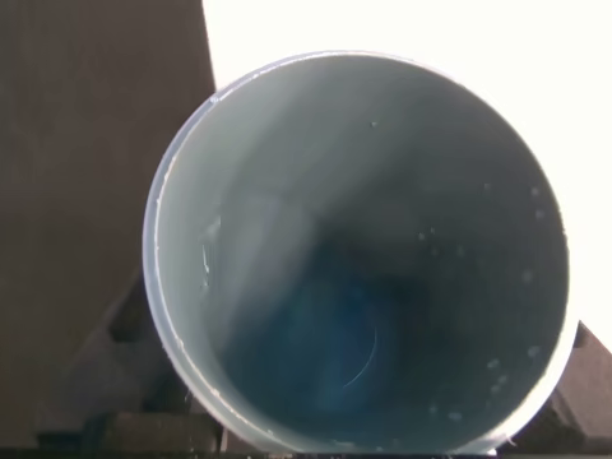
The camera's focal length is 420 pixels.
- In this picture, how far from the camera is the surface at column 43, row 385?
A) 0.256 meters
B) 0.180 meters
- A) 0.256 meters
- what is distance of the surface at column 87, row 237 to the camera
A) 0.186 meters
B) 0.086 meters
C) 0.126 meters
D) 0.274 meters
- D) 0.274 meters
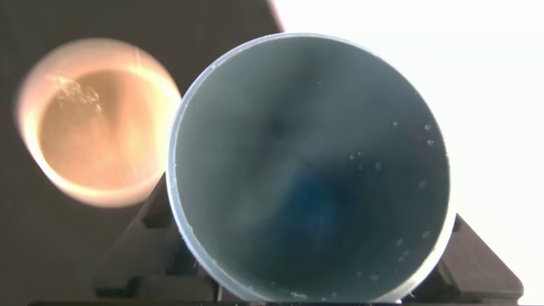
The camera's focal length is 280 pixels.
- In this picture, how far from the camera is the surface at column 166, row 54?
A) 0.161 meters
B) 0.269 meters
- B) 0.269 meters
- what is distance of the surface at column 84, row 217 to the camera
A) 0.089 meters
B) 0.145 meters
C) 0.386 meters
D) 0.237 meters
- D) 0.237 meters
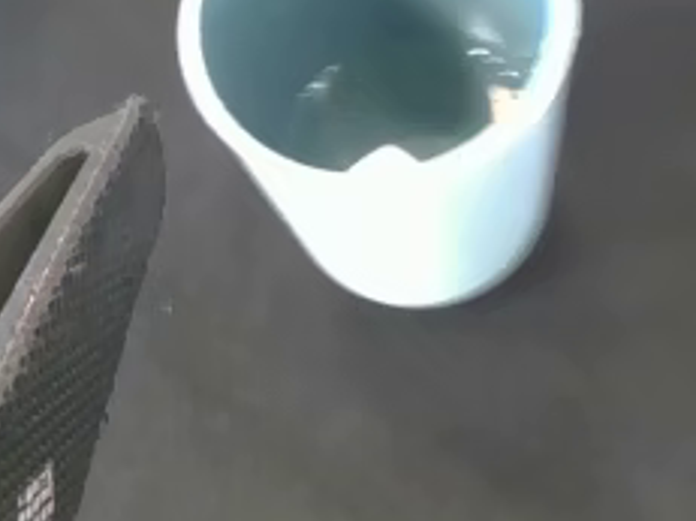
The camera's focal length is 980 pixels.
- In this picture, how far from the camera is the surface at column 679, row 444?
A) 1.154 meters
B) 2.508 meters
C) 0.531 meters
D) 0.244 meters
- D) 0.244 meters
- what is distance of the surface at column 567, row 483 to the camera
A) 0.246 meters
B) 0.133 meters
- A) 0.246 meters
